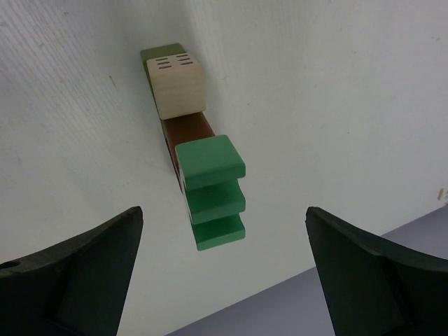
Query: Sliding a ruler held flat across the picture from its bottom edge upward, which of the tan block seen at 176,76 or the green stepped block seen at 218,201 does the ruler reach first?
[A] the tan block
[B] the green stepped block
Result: [B] the green stepped block
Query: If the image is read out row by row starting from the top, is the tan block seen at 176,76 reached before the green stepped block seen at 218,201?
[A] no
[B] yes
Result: [B] yes
